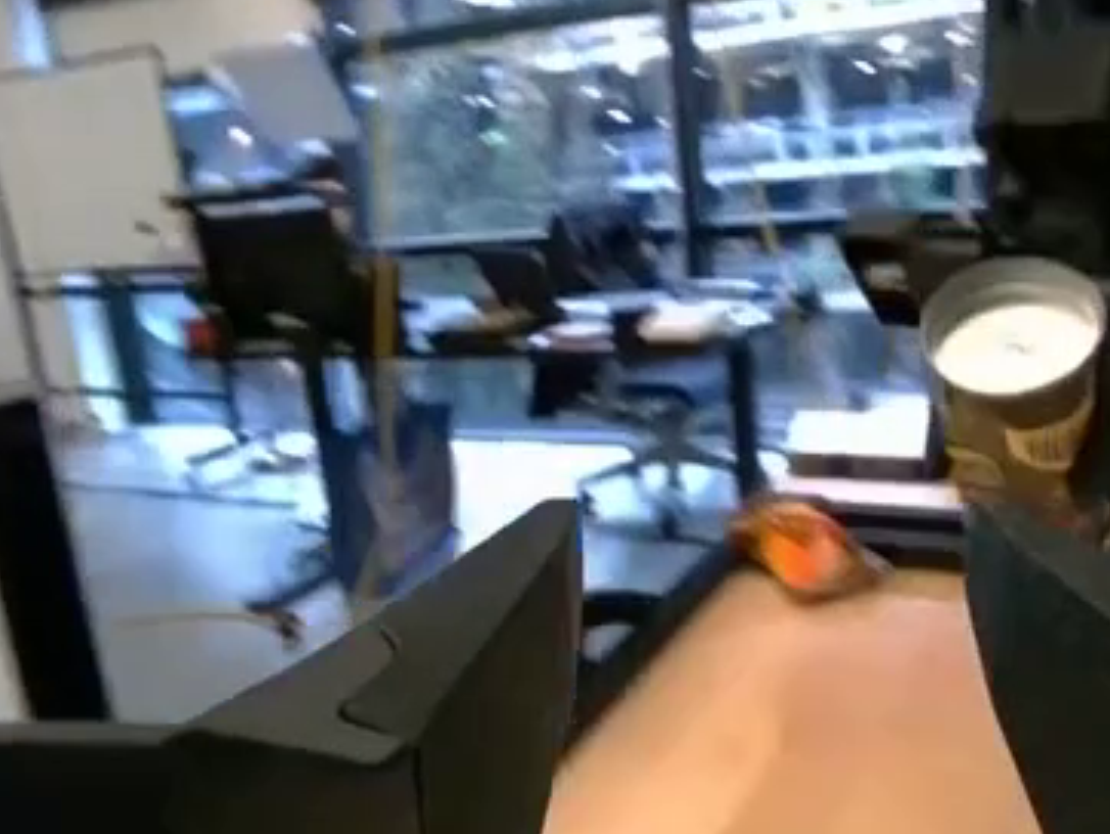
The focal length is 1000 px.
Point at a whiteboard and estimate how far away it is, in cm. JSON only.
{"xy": [81, 154], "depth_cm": 383.9}
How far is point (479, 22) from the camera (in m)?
3.541
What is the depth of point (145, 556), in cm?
324.1
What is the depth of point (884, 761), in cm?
50.1
